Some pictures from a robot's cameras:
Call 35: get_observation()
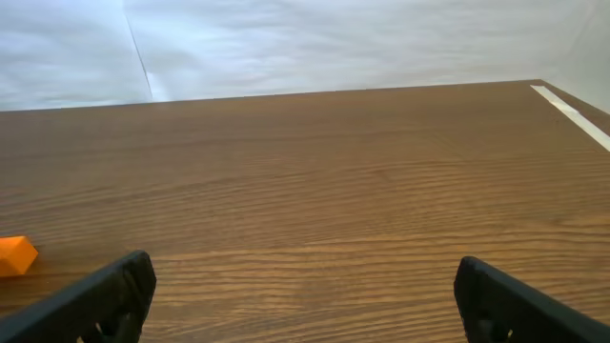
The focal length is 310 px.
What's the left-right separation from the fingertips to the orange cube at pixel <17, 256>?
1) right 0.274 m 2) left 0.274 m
2) left 0.274 m
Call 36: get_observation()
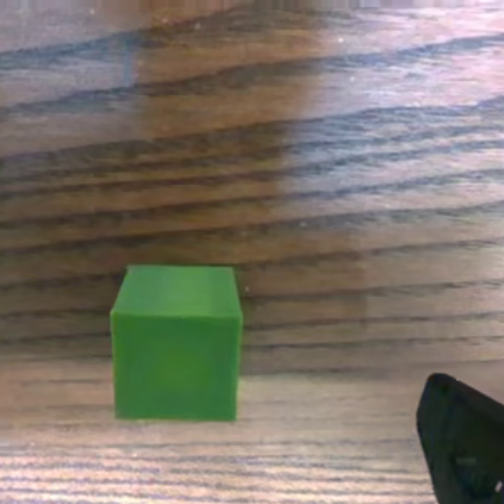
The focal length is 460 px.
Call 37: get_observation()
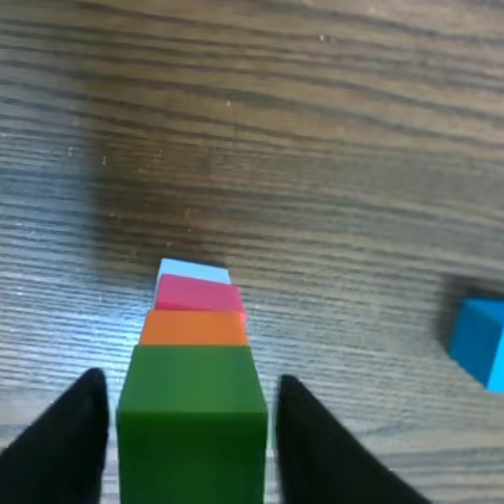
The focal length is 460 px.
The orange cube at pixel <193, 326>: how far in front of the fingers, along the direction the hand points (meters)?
0.017 m
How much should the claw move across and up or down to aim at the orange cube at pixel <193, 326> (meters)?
right 0.001 m; up 0.006 m
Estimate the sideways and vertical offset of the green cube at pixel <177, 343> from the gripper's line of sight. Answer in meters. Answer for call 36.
left 0.002 m; up 0.016 m
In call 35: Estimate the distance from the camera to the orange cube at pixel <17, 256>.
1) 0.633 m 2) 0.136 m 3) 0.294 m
3) 0.294 m
